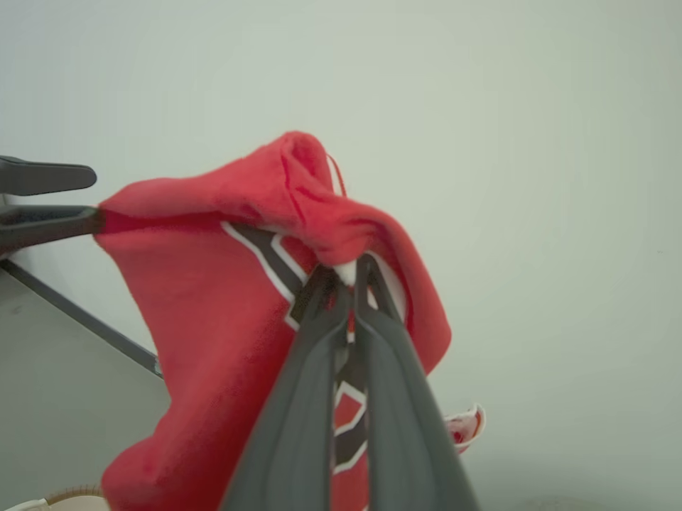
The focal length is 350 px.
closer to camera (point <47, 282> vs point <567, 301>) = point <567, 301>
closer to camera (point <613, 138> vs point <38, 260>) = point <613, 138>
closer to camera (point <618, 29> vs point <22, 374>) = point <618, 29>
depth reading for point <521, 372> (centimeters) = 45.3
point <567, 301> ↔ point <22, 374> distance (centimeters) = 101.6
point <47, 282> distance from point <618, 29> (centimeters) = 126.0
